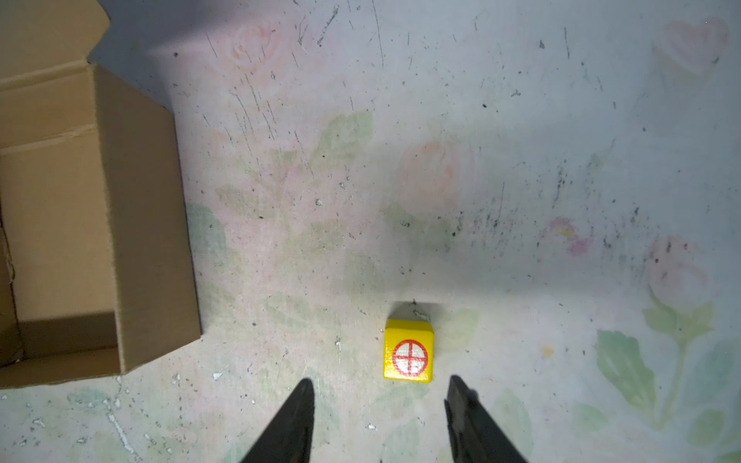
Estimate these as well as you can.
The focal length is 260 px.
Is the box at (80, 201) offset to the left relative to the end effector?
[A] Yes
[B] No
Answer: A
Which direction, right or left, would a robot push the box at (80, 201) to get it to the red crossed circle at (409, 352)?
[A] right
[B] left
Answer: A
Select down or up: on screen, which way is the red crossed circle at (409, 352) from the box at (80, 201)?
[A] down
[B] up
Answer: A
